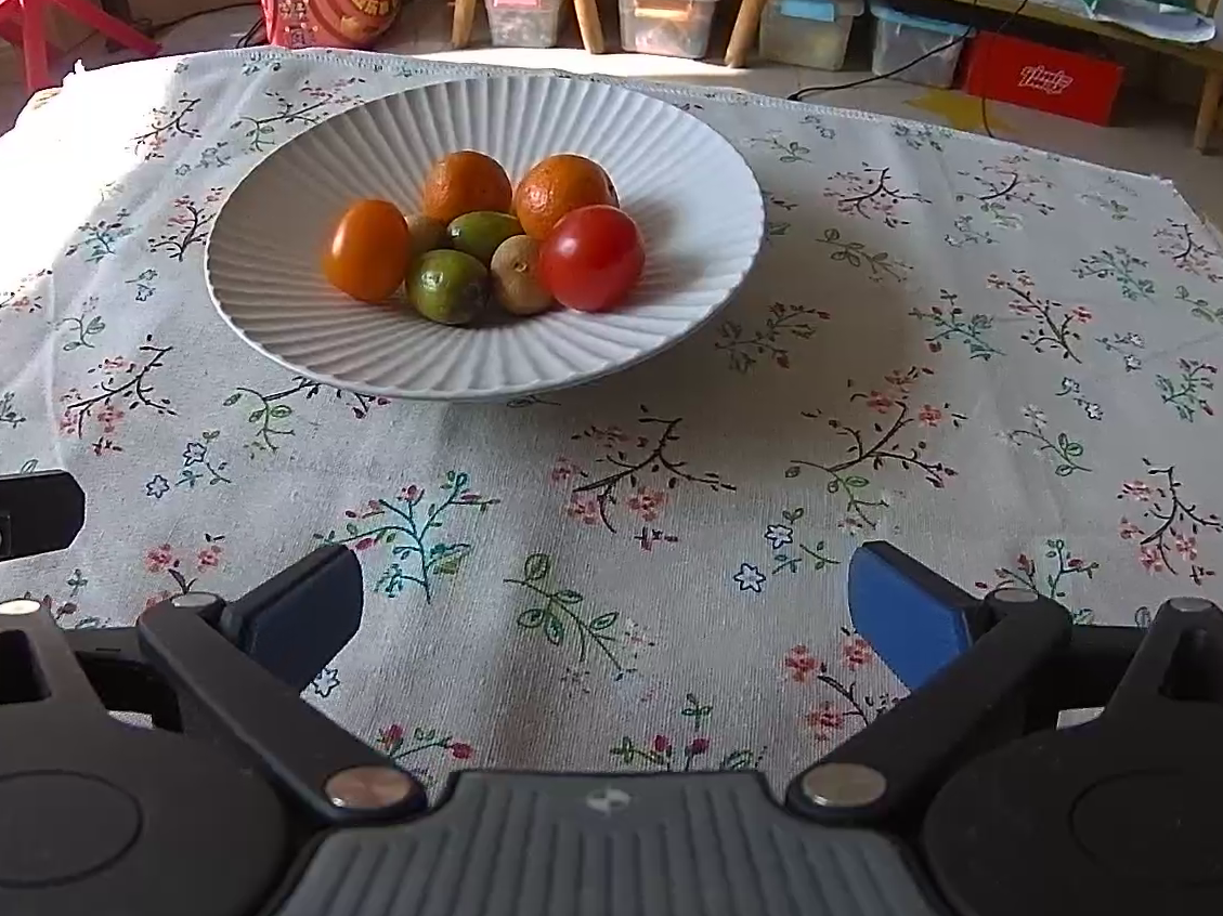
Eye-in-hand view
Does the tomato at (x=593, y=258) measure more than 5cm in width?
Answer:
no
To get to the tomato at (x=593, y=258), what vertical direction in the photo does the plate at (x=493, y=106) need to move in?
Answer:
down
